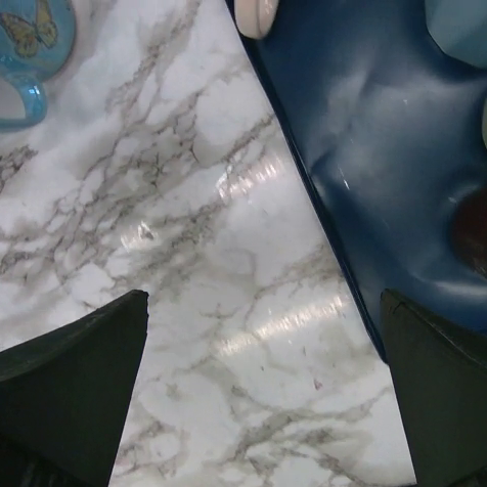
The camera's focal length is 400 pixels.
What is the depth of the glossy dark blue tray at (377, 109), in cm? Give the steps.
Real span ~ 12.0 cm
Edge pixels: (315, 208), (480, 136)
Span in pixels = sqrt((480 - 315)**2 + (208 - 136)**2) = 180 px
Distance = focal length * real span / span in pixels = 400 * 12.0 / 180 = 26.7 cm
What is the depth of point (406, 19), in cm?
25.9
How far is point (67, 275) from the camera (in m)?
0.351
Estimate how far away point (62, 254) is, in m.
0.347
